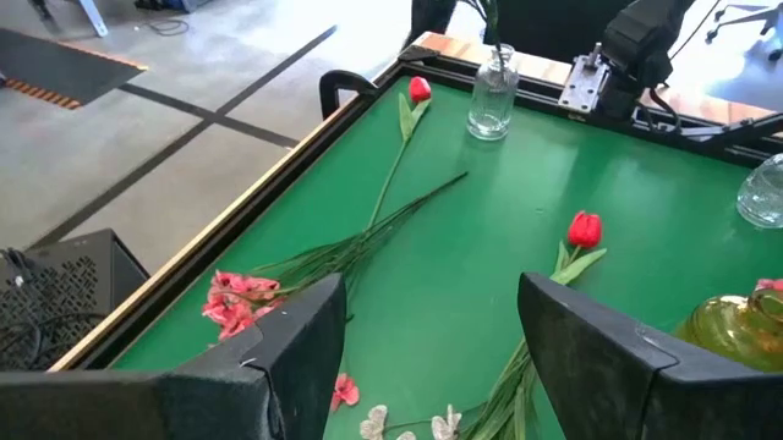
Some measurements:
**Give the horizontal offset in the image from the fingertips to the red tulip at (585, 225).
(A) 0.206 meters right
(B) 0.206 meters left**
(A) 0.206 meters right

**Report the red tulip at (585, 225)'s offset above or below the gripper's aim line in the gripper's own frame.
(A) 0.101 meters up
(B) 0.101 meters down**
(B) 0.101 meters down

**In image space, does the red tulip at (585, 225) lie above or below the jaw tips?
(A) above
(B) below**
(A) above

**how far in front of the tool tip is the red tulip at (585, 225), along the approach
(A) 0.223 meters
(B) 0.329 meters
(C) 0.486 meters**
(B) 0.329 meters

